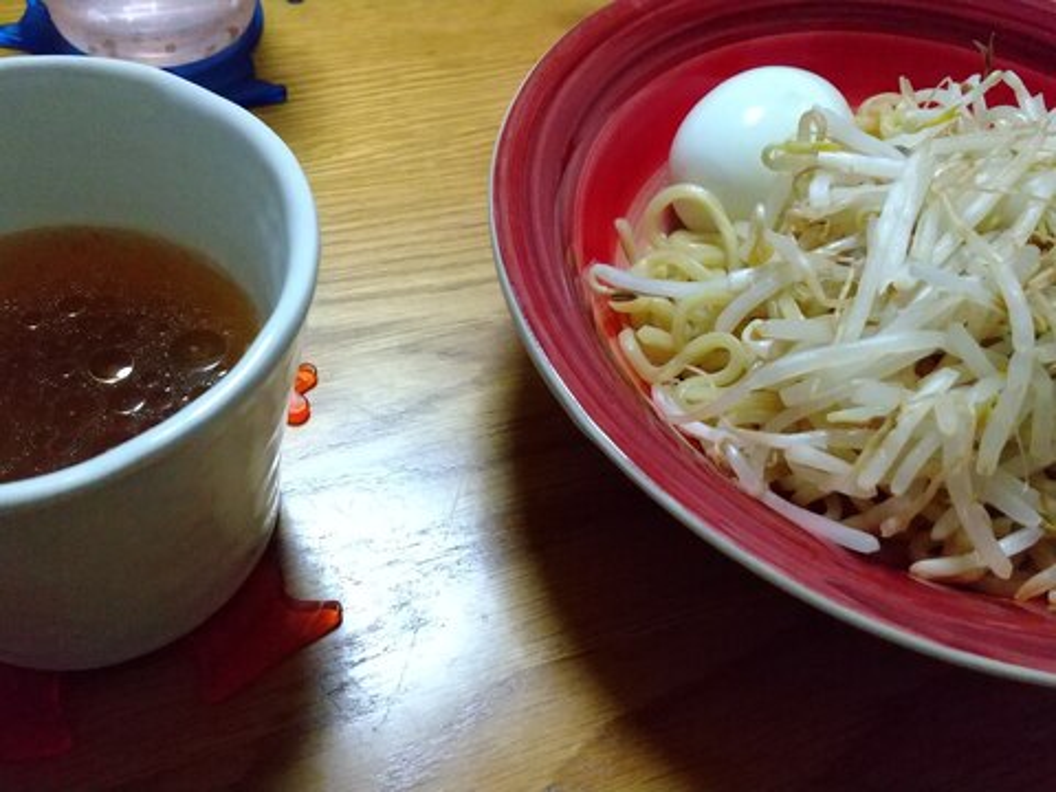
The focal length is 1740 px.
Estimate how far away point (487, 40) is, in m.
0.505
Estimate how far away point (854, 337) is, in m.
0.397
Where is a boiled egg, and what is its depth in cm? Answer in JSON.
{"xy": [744, 135], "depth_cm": 43.6}
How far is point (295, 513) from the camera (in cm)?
38.1
